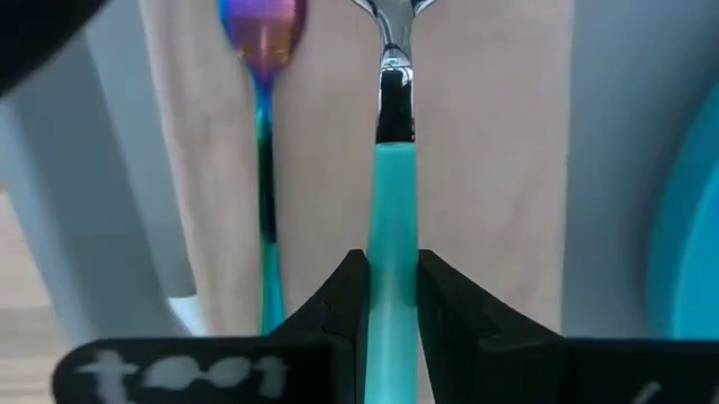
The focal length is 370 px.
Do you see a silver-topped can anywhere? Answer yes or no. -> No.
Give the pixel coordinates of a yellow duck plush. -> Not found.
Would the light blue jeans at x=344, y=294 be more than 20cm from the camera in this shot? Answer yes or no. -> Light blue jeans not found.
What distance is the point at x=301, y=221 from the camera at? -> Approximately 13.7cm.
At which pixel can you see a matt cloth-like napkin, and how far away, in cm? -> x=483, y=147, 13.2cm
